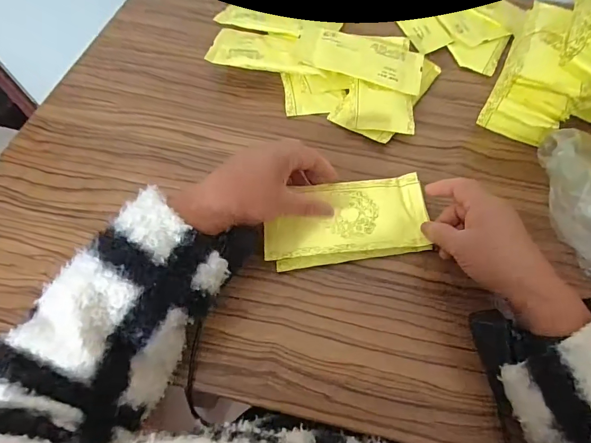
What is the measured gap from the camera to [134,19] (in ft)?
1.946

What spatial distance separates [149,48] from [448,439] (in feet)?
2.045

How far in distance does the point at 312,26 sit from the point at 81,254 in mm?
418

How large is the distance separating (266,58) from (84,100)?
251mm

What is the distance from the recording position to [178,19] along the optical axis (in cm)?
59.6

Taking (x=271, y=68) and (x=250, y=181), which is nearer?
(x=250, y=181)

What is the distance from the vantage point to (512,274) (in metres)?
0.269

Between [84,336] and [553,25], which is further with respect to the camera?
[553,25]

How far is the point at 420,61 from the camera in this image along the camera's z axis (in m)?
0.498

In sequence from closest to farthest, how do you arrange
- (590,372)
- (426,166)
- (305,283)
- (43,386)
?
(590,372)
(43,386)
(305,283)
(426,166)

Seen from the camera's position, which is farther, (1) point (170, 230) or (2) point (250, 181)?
(2) point (250, 181)

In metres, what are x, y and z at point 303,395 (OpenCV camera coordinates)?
(0.009, 0.153, 0.322)

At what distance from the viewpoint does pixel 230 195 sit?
0.307m

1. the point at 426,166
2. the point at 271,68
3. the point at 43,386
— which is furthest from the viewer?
the point at 271,68

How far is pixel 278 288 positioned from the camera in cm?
37.4

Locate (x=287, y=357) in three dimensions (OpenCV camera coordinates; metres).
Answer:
(-0.007, 0.127, 0.341)

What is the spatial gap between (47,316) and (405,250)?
31.4 cm

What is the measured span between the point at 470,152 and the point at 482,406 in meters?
0.279

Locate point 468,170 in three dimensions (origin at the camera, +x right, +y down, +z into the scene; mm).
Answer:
(206, -60, 416)

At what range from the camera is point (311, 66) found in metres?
0.474

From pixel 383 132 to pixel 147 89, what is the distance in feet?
1.085

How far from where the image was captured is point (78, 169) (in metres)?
0.461

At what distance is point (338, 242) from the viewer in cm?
37.3
